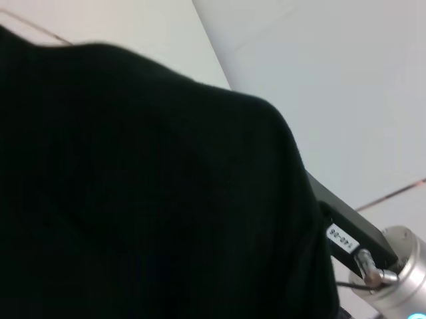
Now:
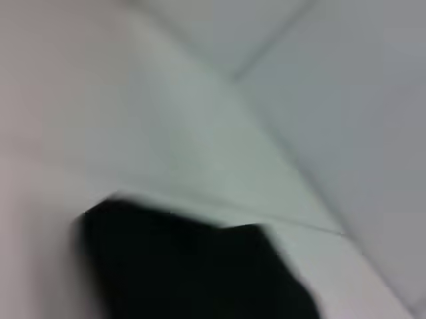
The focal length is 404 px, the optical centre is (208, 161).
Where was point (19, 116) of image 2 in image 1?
out of view
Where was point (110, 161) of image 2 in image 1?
out of view
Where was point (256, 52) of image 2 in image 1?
out of view
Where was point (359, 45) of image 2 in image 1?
out of view
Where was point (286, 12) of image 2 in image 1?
out of view
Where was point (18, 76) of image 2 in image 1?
out of view
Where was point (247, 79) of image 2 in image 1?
out of view
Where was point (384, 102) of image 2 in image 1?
out of view
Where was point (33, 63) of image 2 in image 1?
out of view
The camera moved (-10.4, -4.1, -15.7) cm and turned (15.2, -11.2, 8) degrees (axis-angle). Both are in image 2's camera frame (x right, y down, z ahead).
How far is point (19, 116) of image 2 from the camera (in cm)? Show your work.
Match in image 1: out of view, so can't triangulate
Depth by eye ≈ 31.2 cm
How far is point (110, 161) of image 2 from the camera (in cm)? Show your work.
Match in image 1: out of view, so can't triangulate
Depth by eye ≈ 36.5 cm
